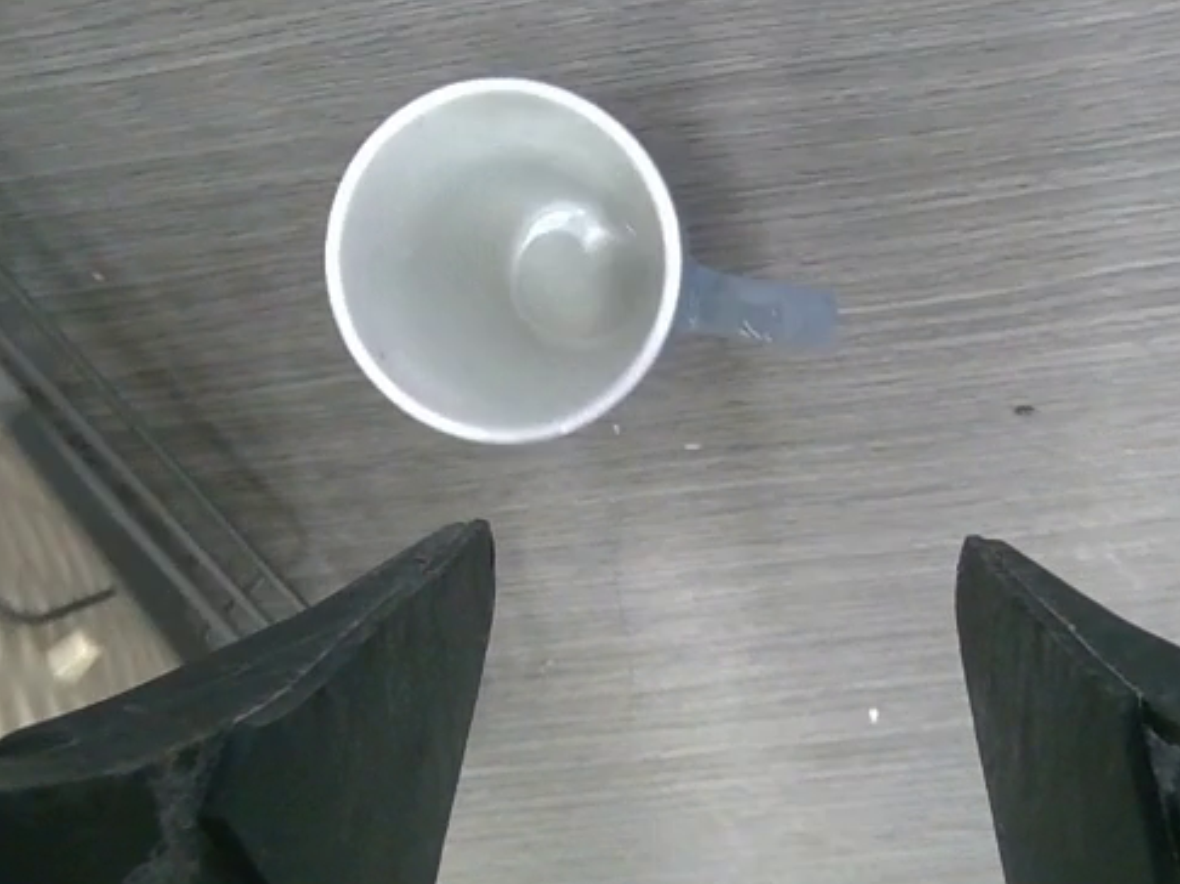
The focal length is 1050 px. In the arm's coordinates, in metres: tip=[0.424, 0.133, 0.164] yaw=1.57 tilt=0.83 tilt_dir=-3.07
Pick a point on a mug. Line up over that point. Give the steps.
Mug: pixel (506, 261)
Spot straight below the gripper: (770, 470)
Gap right in the image: about -0.070 m
Gap up in the image: about 0.057 m
Image right, in the arm's axes = (cos(yaw), sin(yaw)) = (cos(1.57), sin(1.57)) = (0.001, 1.000)
Image up, in the arm's axes = (-sin(yaw), cos(yaw)) = (-1.000, 0.001)
Move = gap right * image right + gap up * image up = -0.070 * (0.001, 1.000) + 0.057 * (-1.000, 0.001) = (-0.057, -0.070) m
Target = tip + move = (0.424, 0.133) + (-0.057, -0.070) = (0.367, 0.063) m
Length of the move = sqrt((-0.057)^2 + (-0.070)^2) = 0.090 m
Lined up to begin with (within 0.02 m)? 0.090 >= 0.02, so no
